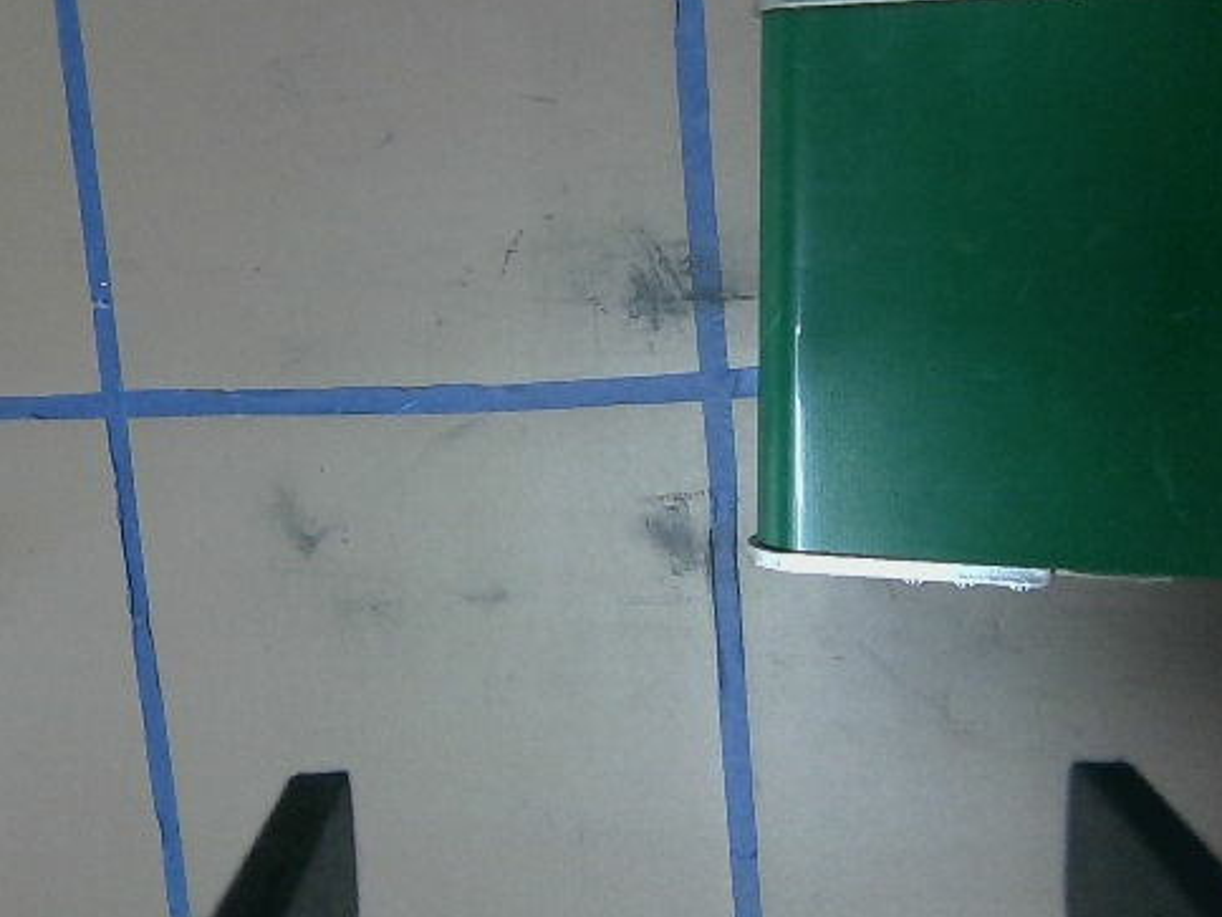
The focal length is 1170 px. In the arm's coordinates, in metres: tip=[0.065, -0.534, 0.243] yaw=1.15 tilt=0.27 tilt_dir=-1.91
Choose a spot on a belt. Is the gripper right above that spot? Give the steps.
Belt: pixel (1086, 271)
Where the gripper would land: (817, 504)
Gap right in the picture: about 0.068 m
Gap up in the picture: about 0.066 m
Picture right, in the arm's axes = (cos(yaw), sin(yaw)) = (cos(1.15), sin(1.15)) = (0.408, 0.913)
Picture up, in the arm's axes = (-sin(yaw), cos(yaw)) = (-0.913, 0.408)
Move = gap right * picture right + gap up * picture up = 0.068 * (0.408, 0.913) + 0.066 * (-0.913, 0.408) = (-0.033, 0.089) m
New position = tip + move = (0.065, -0.534) + (-0.033, 0.089) = (0.032, -0.445) m
Distance to move = sqrt((-0.033)^2 + 0.089^2) = 0.095 m
Lined up (within 0.02 m)? 0.095 >= 0.02, so no
